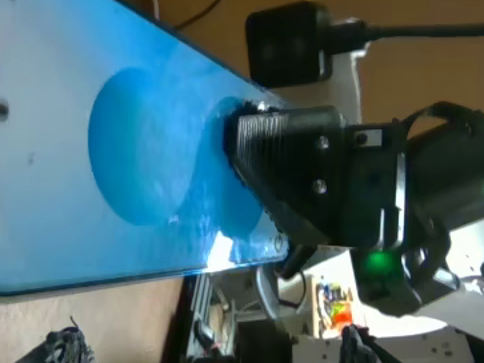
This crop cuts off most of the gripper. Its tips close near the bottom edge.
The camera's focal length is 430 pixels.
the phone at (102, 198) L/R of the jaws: Left
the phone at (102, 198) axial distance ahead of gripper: 2.7 cm
